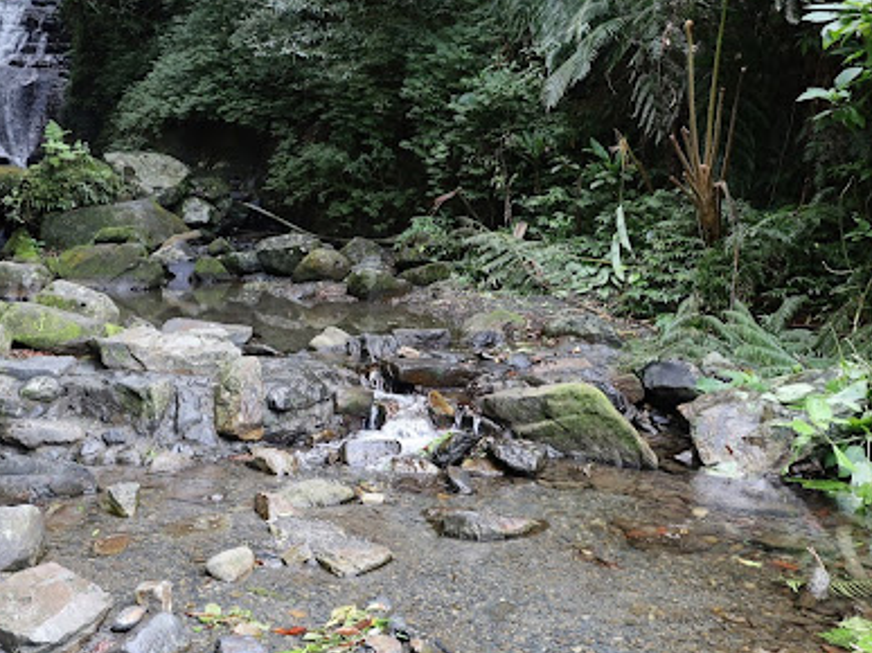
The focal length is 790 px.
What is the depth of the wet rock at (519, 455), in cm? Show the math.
Edges: (487, 450), (545, 461)
Real size ≈ 33.3 cm
Size in the image = √((545 - 487)² + (461 - 450)²) = 59 px
Distance = focal length × real size / size in the image = 790 × 33.3 / 59 = 445.9 cm
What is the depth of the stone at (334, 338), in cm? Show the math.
Edges: (308, 342), (354, 342)
Real size ≈ 39.2 cm
Size in the image = 354 - 308 = 46 px
Distance = focal length × real size / size in the image = 790 × 39.2 / 46 = 673.2 cm
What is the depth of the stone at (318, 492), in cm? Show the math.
Edges: (280, 492), (356, 492)
Real size ≈ 39.2 cm
Size in the image = 356 - 280 = 76 px
Distance = focal length × real size / size in the image = 790 × 39.2 / 76 = 407.5 cm
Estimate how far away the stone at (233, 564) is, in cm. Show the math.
Edges: (208, 575), (254, 552)
Real size ≈ 21.3 cm
Size in the image = √((254 - 208)² + (575 - 552)²) = 51 px
Distance = focal length × real size / size in the image = 790 × 21.3 / 51 = 329.9 cm
